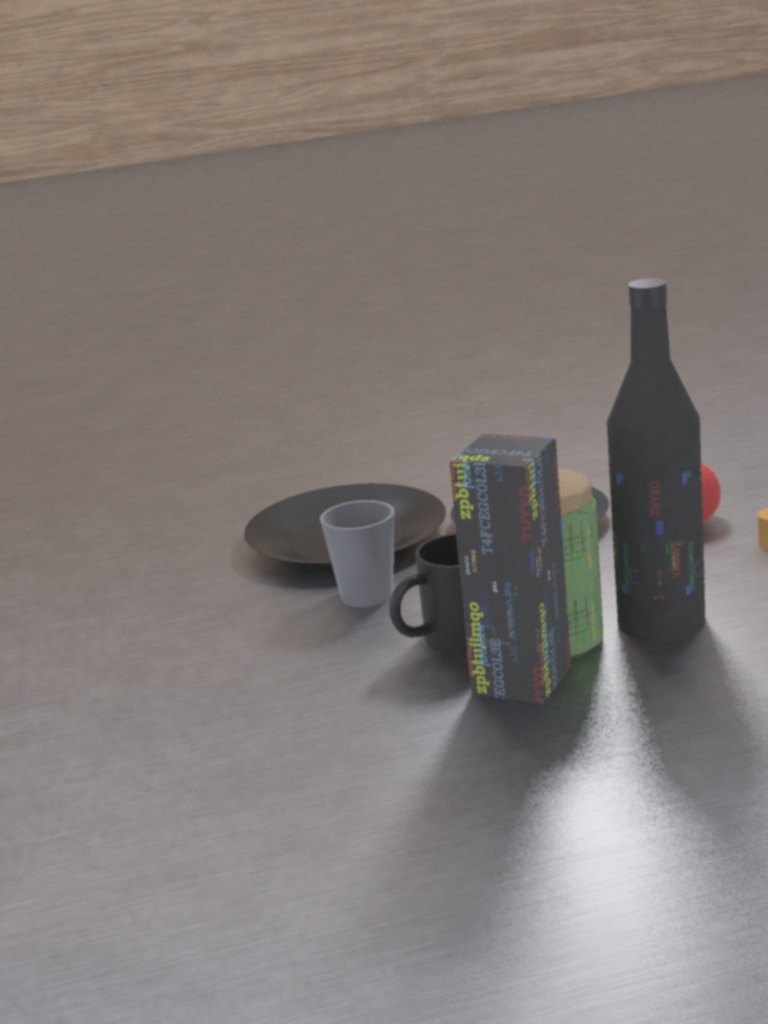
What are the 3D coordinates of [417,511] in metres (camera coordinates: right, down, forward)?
(0.035, -0.001, 1.548)

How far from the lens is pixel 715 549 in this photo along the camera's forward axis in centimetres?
140.9

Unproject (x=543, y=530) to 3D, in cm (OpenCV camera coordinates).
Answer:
(12.4, 1.4, 114.0)

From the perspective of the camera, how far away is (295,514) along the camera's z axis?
1.579 m

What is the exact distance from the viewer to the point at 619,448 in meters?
1.200

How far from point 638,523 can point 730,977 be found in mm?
442

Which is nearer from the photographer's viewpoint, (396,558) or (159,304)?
(396,558)

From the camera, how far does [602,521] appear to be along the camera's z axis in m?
1.501

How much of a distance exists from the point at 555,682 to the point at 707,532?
0.334m

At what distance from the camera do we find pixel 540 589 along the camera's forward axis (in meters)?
1.144

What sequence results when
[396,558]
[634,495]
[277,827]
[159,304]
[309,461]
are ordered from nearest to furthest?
[277,827], [634,495], [396,558], [309,461], [159,304]

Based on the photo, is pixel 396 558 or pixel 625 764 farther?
pixel 396 558

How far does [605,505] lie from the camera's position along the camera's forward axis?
149.2cm

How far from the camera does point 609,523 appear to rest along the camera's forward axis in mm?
1494

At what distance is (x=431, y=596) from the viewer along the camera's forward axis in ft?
4.125

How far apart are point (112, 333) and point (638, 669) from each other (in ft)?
4.860

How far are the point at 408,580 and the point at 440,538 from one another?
0.069 metres
